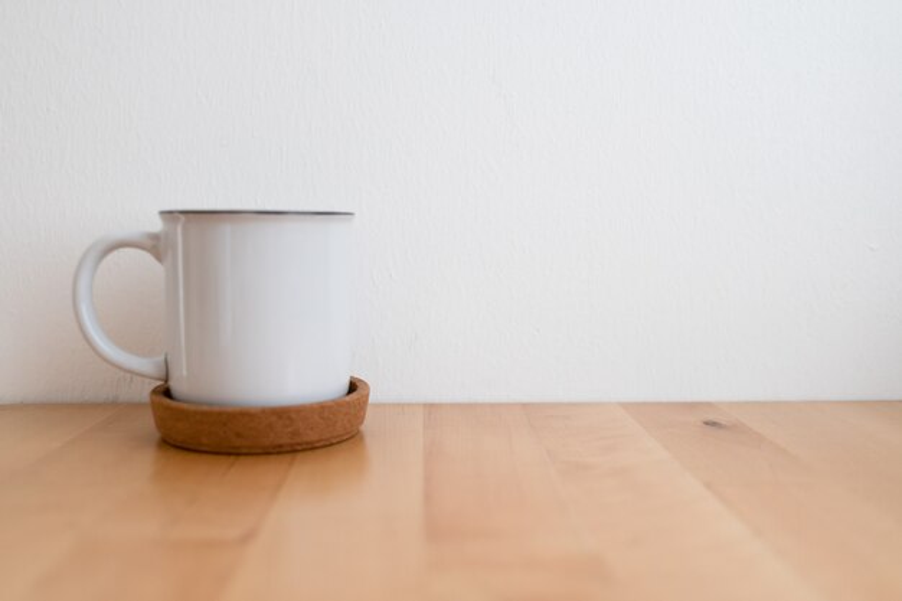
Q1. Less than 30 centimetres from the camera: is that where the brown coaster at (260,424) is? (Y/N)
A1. N.

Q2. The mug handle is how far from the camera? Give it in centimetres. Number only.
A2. 61.5

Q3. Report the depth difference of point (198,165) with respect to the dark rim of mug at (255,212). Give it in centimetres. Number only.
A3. 10.4

